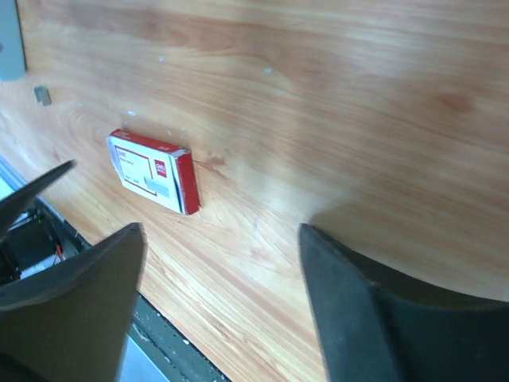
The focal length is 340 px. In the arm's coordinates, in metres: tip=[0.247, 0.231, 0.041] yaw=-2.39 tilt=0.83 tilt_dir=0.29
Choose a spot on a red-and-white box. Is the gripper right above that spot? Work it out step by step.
Red-and-white box: at (153, 162)
Spot straight below the gripper: (255, 203)
Gap right in the picture ≈ -0.069 m
Gap up in the picture ≈ 0.003 m
Picture right, in the arm's axes = (cos(yaw), sin(yaw)) = (cos(-2.39), sin(-2.39)) = (-0.731, -0.683)
Picture up, in the arm's axes = (-sin(yaw), cos(yaw)) = (0.683, -0.731)
Move = gap right · picture right + gap up · picture up = -0.069 · (-0.731, -0.683) + 0.003 · (0.683, -0.731) = (0.052, 0.045) m
New position = tip + move = (0.247, 0.231) + (0.052, 0.045) = (0.299, 0.276) m
Distance to move = √(0.052² + 0.045²) = 0.069 m
Lined up (within 0.02 m)? 0.069 ≥ 0.02, so no
